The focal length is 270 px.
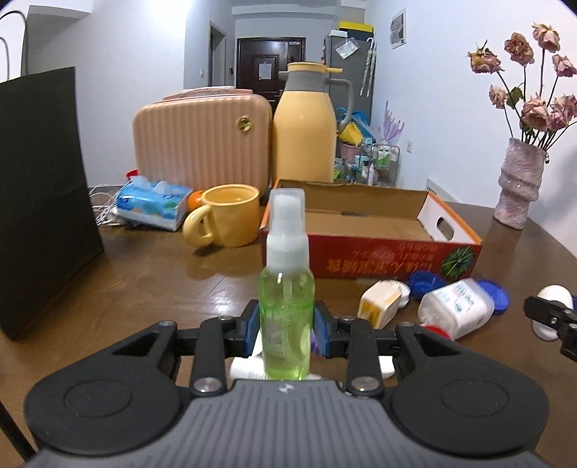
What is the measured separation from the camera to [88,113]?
2.282m

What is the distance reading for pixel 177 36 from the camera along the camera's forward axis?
1.945 m

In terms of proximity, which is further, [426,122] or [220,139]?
[426,122]

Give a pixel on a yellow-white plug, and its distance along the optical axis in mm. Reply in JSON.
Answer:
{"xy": [382, 302], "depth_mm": 267}

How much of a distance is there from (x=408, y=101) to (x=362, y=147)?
62.0cm

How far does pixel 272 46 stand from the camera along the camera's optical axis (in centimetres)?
371.5

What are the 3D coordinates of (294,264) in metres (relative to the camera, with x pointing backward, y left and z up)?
(-0.121, -0.003, -0.011)

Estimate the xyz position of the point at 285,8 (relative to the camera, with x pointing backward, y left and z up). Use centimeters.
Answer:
(-314.6, 3.2, 374.0)

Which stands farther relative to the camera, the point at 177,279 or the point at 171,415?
the point at 177,279

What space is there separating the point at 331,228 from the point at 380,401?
452 millimetres

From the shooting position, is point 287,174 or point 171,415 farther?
point 287,174

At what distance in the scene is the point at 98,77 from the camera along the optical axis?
207.6cm

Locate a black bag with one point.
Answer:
(40, 194)

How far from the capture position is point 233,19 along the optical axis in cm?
338.4

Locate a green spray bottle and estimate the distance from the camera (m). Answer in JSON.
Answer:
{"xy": [287, 310], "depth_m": 0.126}

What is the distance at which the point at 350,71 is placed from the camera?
2511mm

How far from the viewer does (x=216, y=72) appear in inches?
132.72

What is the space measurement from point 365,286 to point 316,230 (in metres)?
0.170

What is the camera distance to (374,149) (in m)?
1.928

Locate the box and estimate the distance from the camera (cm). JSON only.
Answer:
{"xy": [371, 252], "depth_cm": 33.7}

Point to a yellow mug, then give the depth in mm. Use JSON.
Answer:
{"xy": [231, 220], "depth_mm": 407}

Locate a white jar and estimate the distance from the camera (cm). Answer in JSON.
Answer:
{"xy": [456, 308], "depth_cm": 25.1}

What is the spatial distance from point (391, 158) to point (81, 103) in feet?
11.368
